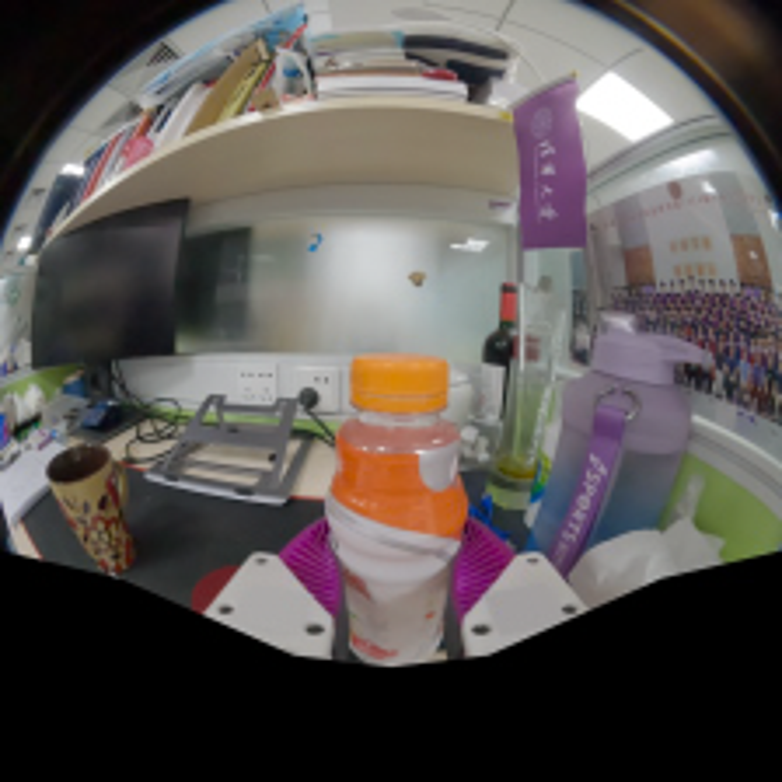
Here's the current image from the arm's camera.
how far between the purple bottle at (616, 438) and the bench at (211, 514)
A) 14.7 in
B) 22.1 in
A)

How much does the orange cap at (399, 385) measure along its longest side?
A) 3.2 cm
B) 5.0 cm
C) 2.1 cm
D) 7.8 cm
A)

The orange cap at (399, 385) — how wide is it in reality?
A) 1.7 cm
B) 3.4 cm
A)

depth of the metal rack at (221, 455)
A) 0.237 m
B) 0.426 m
B)

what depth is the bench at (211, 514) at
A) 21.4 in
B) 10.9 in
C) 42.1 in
B)

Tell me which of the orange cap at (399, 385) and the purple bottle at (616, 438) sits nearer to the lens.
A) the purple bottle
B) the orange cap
B)

